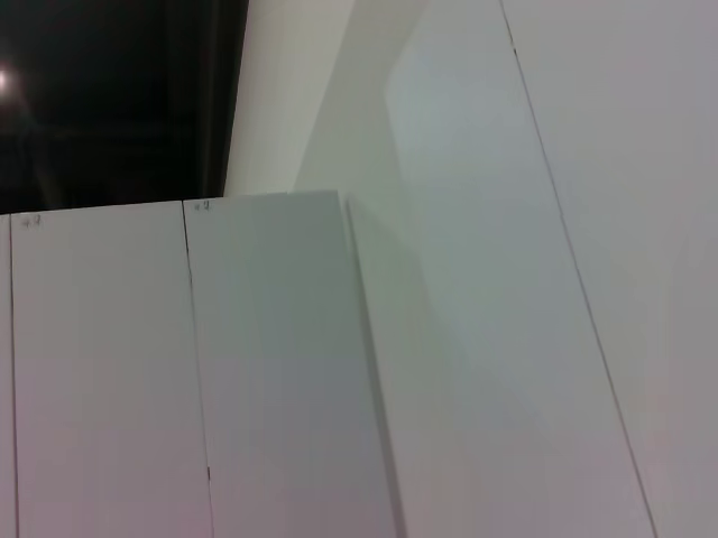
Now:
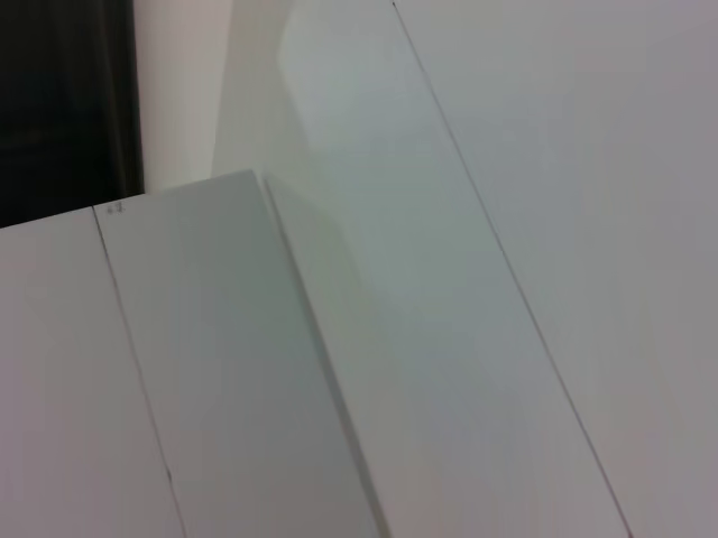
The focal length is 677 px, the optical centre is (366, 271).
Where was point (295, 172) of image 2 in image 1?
[381, 197]
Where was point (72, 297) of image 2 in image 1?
[148, 282]
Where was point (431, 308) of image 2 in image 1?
[500, 349]
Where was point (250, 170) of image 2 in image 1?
[335, 191]
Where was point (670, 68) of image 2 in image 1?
out of view
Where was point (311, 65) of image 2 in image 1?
[417, 98]
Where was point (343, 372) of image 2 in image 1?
[393, 400]
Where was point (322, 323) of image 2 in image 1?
[380, 348]
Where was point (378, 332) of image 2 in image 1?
[438, 365]
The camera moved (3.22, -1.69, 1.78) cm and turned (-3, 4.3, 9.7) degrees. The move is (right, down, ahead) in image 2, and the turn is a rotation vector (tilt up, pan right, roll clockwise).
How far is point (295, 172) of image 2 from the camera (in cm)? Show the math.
Match in image 1: (381, 197)
Lens distortion: small
With the camera's turn undone = (381, 197) rotated by (3, -4.3, -9.7) degrees = (314, 164)
Shift in x = 314 - 295 = 19 px
Pixels from centre = 314 - 366 = -52 px
Depth = (focal length * move right - pixels from centre * move ahead) / shift = (677 * 3.22 - (-52) * 1.78) / 19 = (2179.94 - (-92.56)) / 19 = 2272.5 / 19 = 119.6 cm
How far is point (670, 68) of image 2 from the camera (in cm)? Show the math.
Match in image 1: out of view, so can't triangulate
Depth by eye: about 44.1 cm
